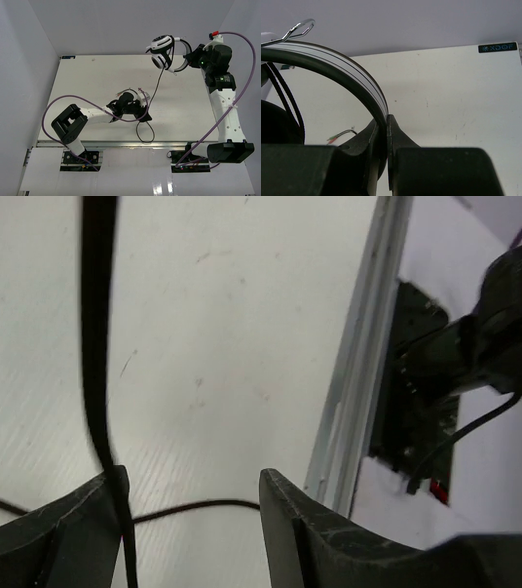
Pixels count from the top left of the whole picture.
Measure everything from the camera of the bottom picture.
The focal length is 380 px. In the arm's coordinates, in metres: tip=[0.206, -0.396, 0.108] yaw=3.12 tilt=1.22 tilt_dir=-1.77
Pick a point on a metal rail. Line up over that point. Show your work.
Metal rail: at (350, 411)
Spot straight below the gripper: (135, 500)
Gap right in the image ~ 0.173 m
Gap up in the image ~ 0.083 m
Image right, in the arm's axes = (cos(yaw), sin(yaw)) = (cos(3.12), sin(3.12)) = (-1.000, 0.022)
Image up, in the arm's axes = (-sin(yaw), cos(yaw)) = (-0.022, -1.000)
Move = gap right * image right + gap up * image up = 0.173 * (-1.000, 0.022) + 0.083 * (-0.022, -1.000) = (-0.175, -0.079) m
Goal = tip + move = (0.206, -0.396) + (-0.175, -0.079) = (0.031, -0.475) m
Distance to move = sqrt((-0.175)**2 + (-0.079)**2) = 0.192 m
Already lined up (within 0.02 m)? 0.192 >= 0.02, so no
